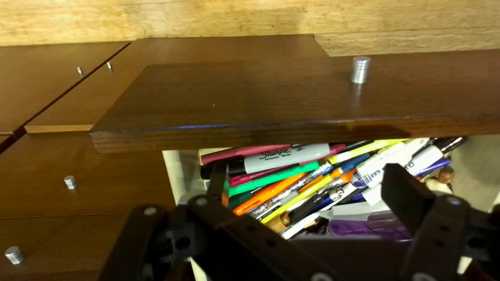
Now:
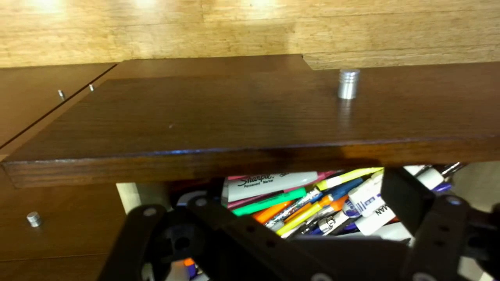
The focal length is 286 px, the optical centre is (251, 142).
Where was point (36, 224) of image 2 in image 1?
[72, 187]
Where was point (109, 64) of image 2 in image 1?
[123, 43]
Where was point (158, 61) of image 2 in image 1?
[170, 40]
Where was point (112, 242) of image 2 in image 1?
[143, 202]
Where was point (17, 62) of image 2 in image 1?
[34, 40]
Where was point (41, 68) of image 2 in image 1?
[57, 46]
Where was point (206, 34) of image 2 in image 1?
[218, 13]
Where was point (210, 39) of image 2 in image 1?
[222, 18]
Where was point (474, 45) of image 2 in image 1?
[489, 26]
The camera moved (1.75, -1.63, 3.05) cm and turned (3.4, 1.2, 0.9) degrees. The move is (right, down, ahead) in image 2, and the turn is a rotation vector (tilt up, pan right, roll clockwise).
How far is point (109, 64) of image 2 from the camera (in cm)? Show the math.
Same point in image 1: (123, 43)
Lens distortion: small
With the camera's turn undone = (123, 43) rotated by (-3.4, -1.2, -0.9) degrees = (117, 63)
Shift in x = 117 − 109 = 8 px, too small to triangulate
Estimated depth ≈ 117.2 cm
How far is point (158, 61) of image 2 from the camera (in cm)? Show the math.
Same point in image 1: (170, 40)
Lens distortion: small
With the camera's turn undone = (170, 40) rotated by (-3.4, -1.2, -0.9) degrees = (164, 59)
Shift in x = 164 − 158 = 6 px, too small to triangulate
Estimated depth ≈ 119.4 cm
